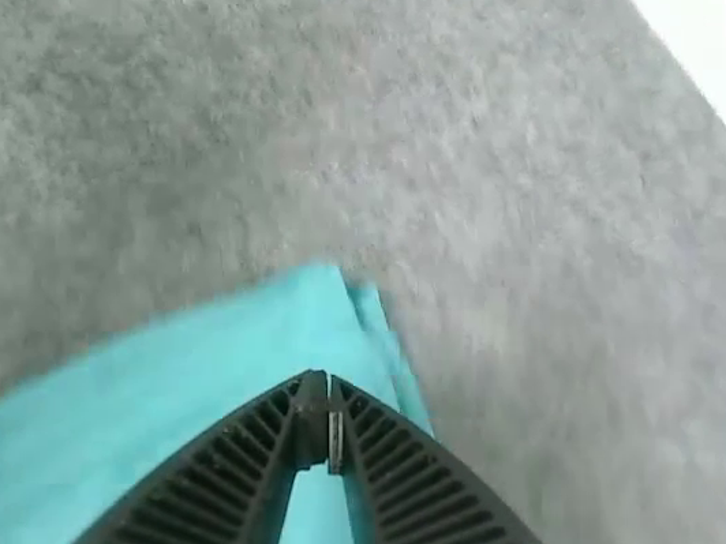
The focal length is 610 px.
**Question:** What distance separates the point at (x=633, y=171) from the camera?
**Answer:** approx. 26 cm

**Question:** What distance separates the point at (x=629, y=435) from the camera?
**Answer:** approx. 24 cm

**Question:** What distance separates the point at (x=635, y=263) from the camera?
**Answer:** approx. 26 cm

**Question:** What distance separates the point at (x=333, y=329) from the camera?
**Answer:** approx. 22 cm

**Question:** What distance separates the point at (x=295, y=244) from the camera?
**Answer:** approx. 22 cm

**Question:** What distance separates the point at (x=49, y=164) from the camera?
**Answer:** approx. 20 cm

